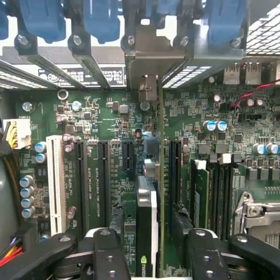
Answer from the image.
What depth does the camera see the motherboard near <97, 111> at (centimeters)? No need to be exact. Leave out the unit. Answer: 20
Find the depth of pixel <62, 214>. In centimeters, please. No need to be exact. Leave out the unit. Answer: 20
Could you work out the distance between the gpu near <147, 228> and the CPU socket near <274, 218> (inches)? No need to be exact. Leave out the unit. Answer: 6
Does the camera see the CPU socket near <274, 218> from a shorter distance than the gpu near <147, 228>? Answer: no
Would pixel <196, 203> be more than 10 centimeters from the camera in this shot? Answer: yes
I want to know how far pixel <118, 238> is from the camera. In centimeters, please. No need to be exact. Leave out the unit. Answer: 10
